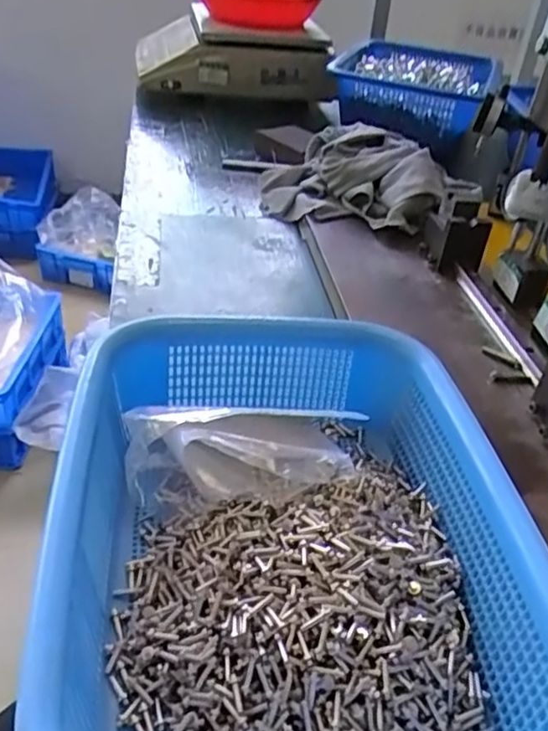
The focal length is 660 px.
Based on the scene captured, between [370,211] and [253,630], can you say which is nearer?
[253,630]

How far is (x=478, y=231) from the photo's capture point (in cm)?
59.9

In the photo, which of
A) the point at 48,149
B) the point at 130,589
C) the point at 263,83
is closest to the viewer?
the point at 130,589

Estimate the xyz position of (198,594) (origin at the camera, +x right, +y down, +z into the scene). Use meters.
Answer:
(-0.035, 0.106, 0.301)

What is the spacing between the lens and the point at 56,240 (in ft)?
6.652

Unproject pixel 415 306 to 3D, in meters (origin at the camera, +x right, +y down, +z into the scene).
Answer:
(0.120, -0.051, 0.564)

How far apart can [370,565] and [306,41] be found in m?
0.900

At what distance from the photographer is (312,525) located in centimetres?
31.4

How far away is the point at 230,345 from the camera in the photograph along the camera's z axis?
41.6cm

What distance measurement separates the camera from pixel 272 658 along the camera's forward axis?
27.3 centimetres

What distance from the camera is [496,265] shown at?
1.950 ft

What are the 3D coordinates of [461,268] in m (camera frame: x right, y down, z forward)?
(0.171, -0.089, 0.606)

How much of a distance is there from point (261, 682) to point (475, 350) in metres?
0.326

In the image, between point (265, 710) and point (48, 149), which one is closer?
point (265, 710)

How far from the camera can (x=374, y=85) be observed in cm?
90.5

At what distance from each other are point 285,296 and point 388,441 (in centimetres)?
22.4

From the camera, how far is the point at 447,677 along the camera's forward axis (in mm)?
283

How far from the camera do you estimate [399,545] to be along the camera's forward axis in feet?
1.049

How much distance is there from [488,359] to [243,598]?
295 millimetres

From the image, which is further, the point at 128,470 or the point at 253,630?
the point at 128,470

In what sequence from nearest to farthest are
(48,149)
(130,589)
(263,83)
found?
(130,589), (263,83), (48,149)

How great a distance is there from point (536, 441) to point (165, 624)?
266 mm

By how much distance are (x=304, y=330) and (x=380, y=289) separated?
18.0cm
